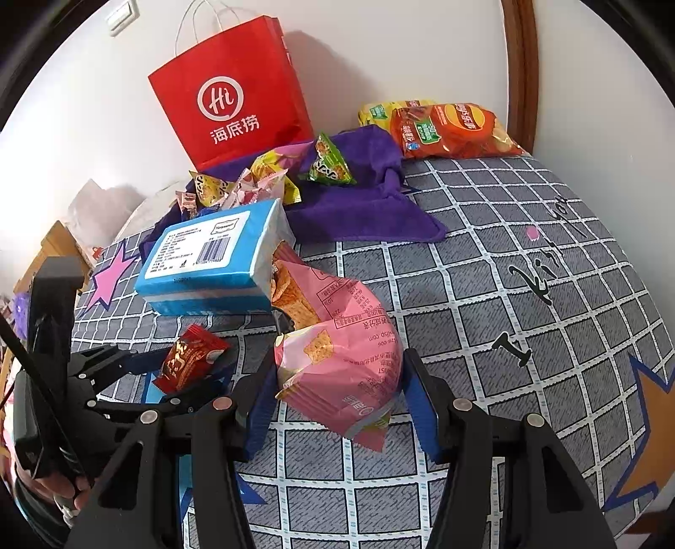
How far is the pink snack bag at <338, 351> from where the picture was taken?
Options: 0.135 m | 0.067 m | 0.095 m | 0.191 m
0.095 m
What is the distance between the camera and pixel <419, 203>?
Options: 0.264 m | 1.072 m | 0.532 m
0.264 m
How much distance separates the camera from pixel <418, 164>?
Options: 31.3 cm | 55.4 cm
31.3 cm
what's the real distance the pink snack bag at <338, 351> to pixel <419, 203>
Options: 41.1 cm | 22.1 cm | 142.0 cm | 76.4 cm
22.1 cm
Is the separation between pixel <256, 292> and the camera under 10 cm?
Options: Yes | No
No
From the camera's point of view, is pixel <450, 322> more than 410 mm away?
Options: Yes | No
No
